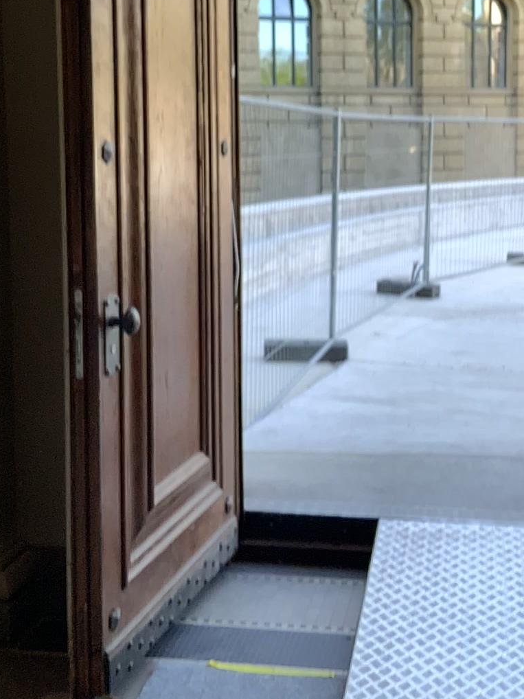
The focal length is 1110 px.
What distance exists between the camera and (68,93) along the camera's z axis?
2860mm

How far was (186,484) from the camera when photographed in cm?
361

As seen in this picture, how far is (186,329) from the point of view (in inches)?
141

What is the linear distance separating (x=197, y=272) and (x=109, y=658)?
118cm

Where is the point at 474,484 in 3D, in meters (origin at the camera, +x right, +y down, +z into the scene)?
(0.85, 0.54, 4.51)

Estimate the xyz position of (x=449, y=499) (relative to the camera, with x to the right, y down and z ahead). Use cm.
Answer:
(73, 58, 439)

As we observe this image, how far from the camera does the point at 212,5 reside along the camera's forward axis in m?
3.44

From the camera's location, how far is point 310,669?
3.39 metres

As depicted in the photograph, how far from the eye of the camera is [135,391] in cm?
329

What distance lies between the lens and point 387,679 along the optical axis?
3181mm

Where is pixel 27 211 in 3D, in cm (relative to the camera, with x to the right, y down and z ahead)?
(-77, -45, 363)

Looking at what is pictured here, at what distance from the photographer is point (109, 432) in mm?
3054

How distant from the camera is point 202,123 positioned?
11.4ft
